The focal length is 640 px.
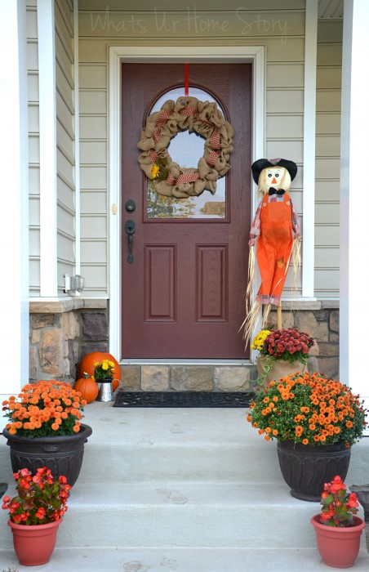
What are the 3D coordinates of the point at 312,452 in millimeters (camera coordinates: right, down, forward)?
(525, 683, 2631)

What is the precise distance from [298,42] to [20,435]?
3061 mm

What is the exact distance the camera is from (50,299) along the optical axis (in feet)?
11.4

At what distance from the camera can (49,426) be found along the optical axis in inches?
104

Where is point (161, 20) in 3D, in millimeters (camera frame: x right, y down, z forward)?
(-153, -1747, 4219)

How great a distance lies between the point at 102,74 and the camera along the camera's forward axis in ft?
13.8

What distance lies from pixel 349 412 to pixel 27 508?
1.33m

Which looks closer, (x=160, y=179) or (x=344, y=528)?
(x=344, y=528)

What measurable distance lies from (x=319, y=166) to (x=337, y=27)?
3.14 ft

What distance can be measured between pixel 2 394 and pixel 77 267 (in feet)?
4.29

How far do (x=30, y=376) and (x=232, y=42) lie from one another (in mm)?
2495

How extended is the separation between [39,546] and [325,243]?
2.74 meters

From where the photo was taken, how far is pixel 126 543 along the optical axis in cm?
262

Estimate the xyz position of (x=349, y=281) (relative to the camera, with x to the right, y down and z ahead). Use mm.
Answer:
(805, -22, 3115)

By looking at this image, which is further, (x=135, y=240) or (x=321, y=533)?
(x=135, y=240)

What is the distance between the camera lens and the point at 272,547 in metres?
2.61

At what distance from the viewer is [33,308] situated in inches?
136

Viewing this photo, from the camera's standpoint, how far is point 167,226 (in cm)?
432

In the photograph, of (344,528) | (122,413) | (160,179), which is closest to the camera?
(344,528)

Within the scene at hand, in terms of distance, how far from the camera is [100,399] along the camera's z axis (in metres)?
3.93

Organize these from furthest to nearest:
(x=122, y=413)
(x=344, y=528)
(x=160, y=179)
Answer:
(x=160, y=179), (x=122, y=413), (x=344, y=528)

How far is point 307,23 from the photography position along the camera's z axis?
13.7 feet

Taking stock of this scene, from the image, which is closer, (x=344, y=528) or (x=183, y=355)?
(x=344, y=528)
